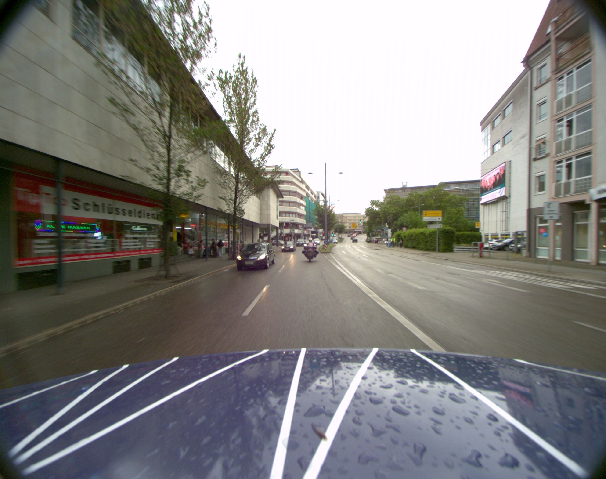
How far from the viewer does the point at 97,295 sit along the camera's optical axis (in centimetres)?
642

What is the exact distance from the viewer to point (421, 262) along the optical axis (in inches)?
663

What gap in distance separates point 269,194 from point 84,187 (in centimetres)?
2457

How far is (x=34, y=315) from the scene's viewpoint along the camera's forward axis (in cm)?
474

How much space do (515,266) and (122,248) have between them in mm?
23424

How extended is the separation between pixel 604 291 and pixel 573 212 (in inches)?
400

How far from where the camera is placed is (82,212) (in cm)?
794

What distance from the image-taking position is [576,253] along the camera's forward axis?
14.3m

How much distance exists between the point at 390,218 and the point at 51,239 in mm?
66821

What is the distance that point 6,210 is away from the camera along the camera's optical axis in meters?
5.92

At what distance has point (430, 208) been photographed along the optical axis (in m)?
60.8

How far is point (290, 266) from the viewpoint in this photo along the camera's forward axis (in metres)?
13.5

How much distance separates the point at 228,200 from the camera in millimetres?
18391

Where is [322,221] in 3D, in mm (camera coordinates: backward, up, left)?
(-30080, 2935, -2619)

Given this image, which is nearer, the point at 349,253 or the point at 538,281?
the point at 538,281

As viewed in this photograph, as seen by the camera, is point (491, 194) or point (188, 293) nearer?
point (188, 293)

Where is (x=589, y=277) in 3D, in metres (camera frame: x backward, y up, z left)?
(-9.95, -1.68, -13.32)

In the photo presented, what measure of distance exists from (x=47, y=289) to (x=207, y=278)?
480cm

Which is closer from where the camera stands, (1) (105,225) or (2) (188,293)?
(2) (188,293)

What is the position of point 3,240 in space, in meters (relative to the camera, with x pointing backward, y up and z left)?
(-5.88, 0.05, 8.32)

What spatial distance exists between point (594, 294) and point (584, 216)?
1137cm

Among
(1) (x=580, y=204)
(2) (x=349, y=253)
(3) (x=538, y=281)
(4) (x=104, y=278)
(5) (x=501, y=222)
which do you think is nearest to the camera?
(4) (x=104, y=278)

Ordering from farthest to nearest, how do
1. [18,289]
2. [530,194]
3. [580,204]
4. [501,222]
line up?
1. [501,222]
2. [530,194]
3. [580,204]
4. [18,289]
